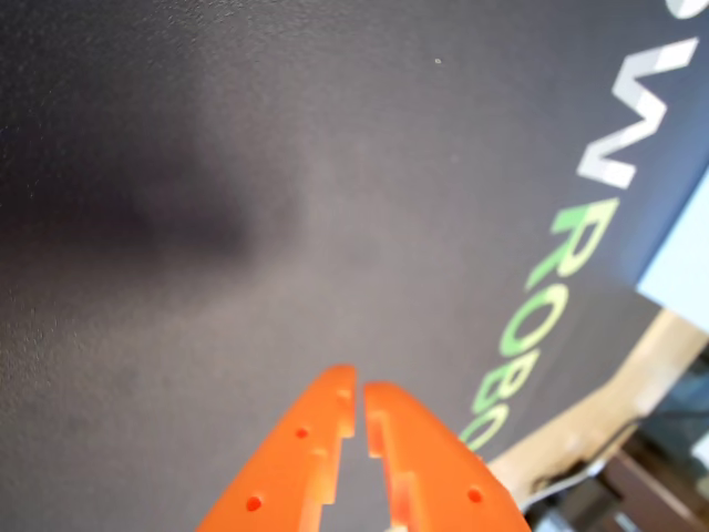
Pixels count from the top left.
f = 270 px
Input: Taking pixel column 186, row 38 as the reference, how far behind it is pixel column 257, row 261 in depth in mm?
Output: Approximately 44 mm.
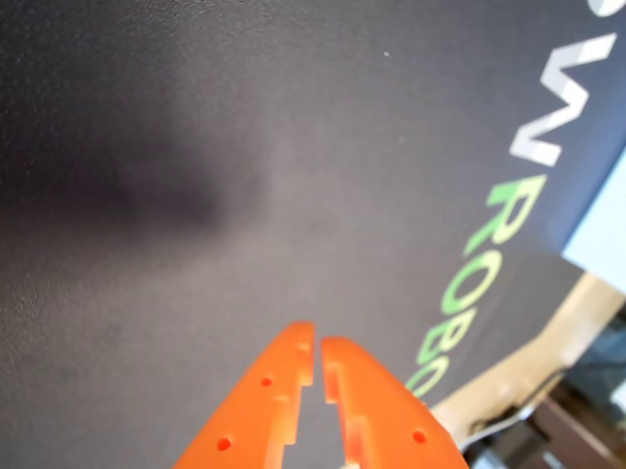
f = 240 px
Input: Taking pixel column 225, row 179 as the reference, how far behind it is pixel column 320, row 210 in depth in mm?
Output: Approximately 35 mm.
